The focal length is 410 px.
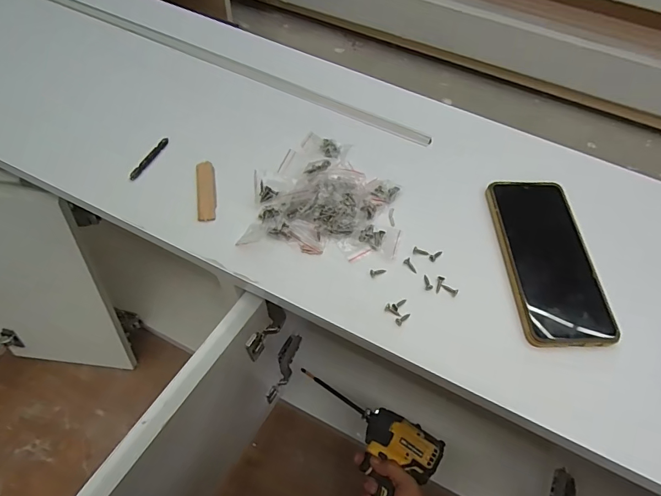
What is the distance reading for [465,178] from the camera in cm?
43.4

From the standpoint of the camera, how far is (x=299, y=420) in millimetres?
792

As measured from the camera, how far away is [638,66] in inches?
54.08

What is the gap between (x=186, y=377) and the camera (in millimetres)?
368

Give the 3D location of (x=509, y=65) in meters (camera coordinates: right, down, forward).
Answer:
(0.693, -0.708, 1.573)

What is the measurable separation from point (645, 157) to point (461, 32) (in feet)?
2.634

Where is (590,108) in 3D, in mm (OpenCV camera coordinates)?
(964, -515, 1503)

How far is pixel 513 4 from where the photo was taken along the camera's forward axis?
146.5cm

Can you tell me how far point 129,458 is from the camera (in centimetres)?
33.7

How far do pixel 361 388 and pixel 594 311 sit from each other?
506 millimetres

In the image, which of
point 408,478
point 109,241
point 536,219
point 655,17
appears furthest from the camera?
point 655,17

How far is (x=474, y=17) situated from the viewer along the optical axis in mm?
1526

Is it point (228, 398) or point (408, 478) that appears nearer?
point (228, 398)

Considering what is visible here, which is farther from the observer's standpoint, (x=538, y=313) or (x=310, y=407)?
(x=310, y=407)

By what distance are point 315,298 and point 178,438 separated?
0.202m

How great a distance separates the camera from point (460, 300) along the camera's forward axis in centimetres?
36.6

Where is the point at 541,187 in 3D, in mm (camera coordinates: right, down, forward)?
(221, -63, 426)

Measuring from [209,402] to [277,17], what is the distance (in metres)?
1.742

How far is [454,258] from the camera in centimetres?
38.5

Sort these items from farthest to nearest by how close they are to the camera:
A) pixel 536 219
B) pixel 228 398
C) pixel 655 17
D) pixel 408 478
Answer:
pixel 655 17 > pixel 408 478 > pixel 228 398 > pixel 536 219

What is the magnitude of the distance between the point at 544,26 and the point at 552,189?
1.381m

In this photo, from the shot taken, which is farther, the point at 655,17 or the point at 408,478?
the point at 655,17

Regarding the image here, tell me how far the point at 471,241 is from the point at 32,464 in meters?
0.893
